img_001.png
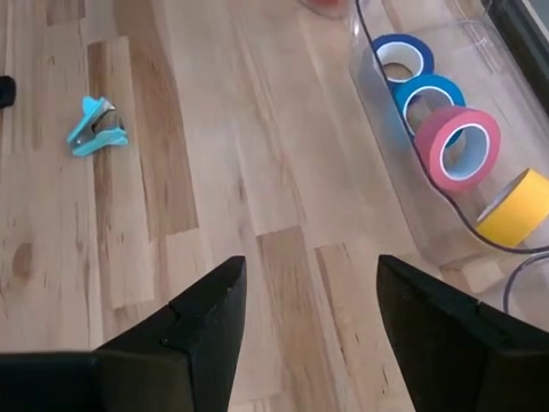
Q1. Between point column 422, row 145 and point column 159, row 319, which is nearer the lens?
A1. Point column 159, row 319.

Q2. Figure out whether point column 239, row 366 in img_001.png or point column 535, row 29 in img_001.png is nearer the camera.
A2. Point column 239, row 366 in img_001.png.

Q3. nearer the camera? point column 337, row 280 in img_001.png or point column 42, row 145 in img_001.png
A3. Point column 337, row 280 in img_001.png.

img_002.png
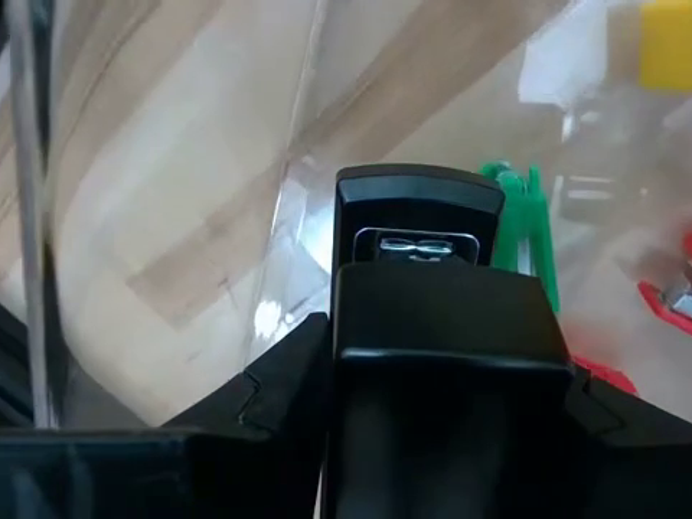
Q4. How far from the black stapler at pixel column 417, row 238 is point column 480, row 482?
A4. 4.3 centimetres.

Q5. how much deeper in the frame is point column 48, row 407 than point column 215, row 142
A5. 4.4 centimetres.

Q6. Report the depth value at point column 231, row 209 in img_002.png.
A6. 14.7 centimetres.

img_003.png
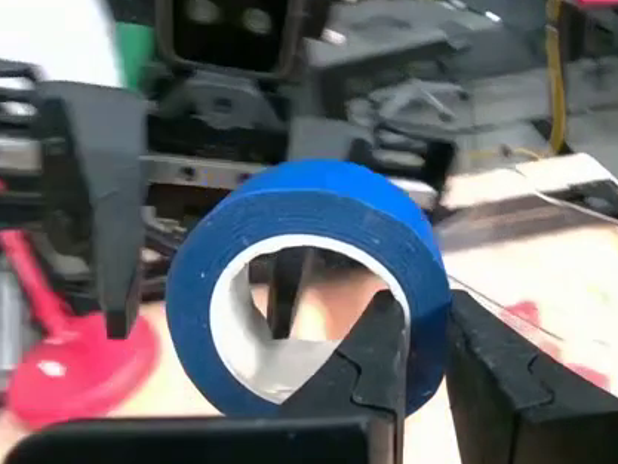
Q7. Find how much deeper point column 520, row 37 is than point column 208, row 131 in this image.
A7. 323.8 centimetres.

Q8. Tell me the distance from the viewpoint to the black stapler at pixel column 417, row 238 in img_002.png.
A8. 8.8 centimetres.

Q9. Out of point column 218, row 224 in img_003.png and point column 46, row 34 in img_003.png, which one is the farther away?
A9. Point column 46, row 34 in img_003.png.

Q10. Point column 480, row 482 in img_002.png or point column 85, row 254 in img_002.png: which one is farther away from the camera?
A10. Point column 85, row 254 in img_002.png.

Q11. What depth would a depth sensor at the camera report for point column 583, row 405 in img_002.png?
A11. 6.4 centimetres.

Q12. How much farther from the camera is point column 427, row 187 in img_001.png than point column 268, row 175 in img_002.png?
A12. 17.0 centimetres.

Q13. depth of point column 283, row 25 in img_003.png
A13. 18.1 centimetres.

